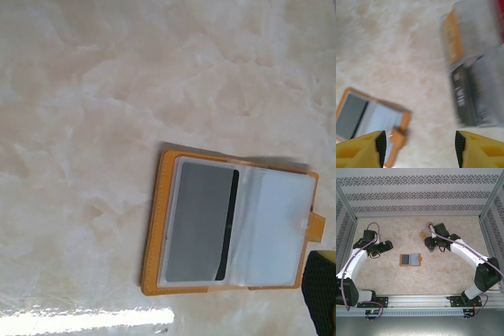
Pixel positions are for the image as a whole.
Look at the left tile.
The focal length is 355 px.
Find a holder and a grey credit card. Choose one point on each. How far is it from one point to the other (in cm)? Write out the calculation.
Holder: at (233, 227), depth ≈ 27.1 cm
Grey credit card: at (203, 224), depth ≈ 26.0 cm
Difference across the image ≈ 2.7 cm
Depth difference = 27.1 − 26.0 = 1.1 cm
Total distance = √(difference across the image² + depth difference²) = √(2.7² + 1.1²) = 2.9 cm
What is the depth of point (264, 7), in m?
0.291
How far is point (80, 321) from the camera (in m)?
0.234
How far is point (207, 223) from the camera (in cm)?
26.1
